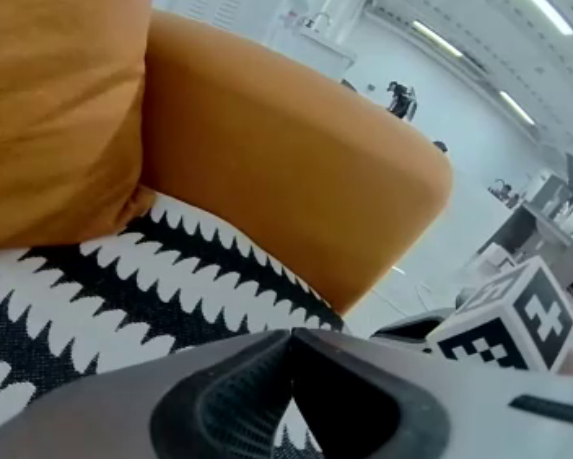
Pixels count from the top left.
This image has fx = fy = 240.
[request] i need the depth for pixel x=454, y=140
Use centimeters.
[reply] Depth: 438 cm.
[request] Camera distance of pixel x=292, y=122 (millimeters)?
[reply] Its depth is about 165 mm.
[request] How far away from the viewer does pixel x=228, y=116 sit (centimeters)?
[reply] Roughly 17 cm from the viewpoint.
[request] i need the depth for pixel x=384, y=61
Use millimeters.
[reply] About 4047 mm from the camera.
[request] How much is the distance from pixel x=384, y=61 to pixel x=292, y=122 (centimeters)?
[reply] It comes to 545 cm.
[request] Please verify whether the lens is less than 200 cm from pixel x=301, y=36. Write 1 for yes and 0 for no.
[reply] 1
